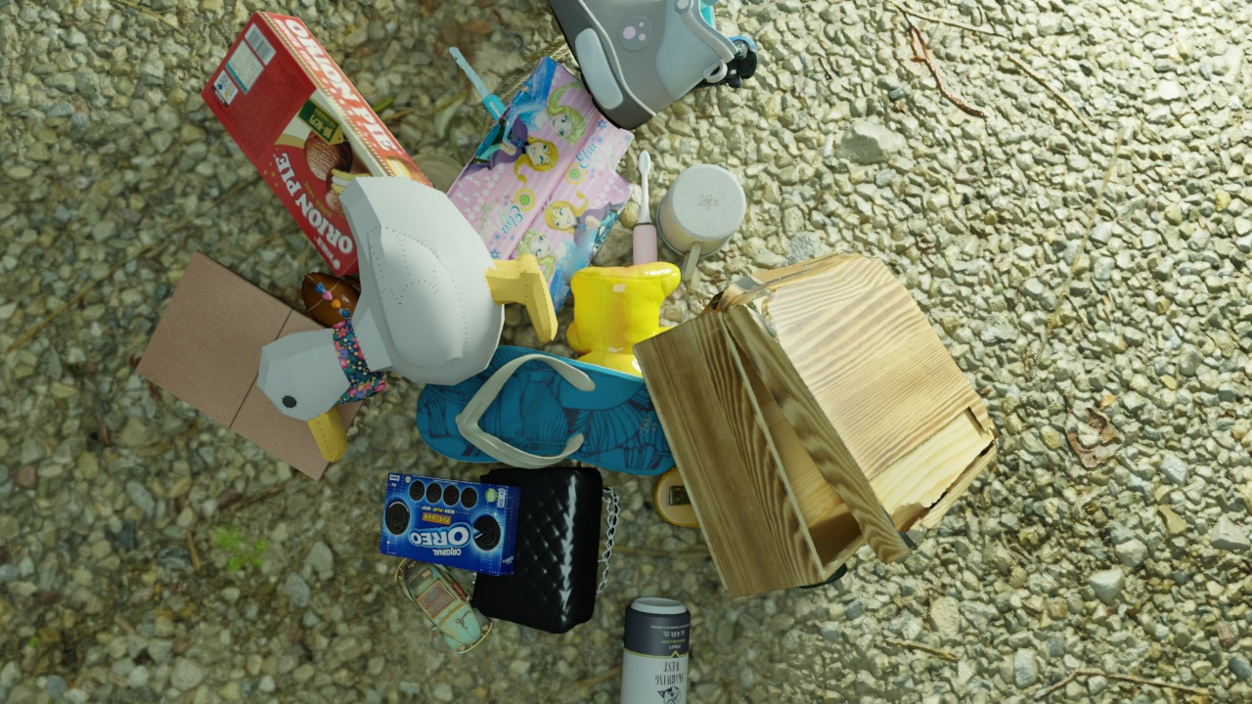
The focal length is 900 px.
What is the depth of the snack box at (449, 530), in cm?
85.7
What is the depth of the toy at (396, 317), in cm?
79.9
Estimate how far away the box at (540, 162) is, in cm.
90.8
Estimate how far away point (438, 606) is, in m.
0.855
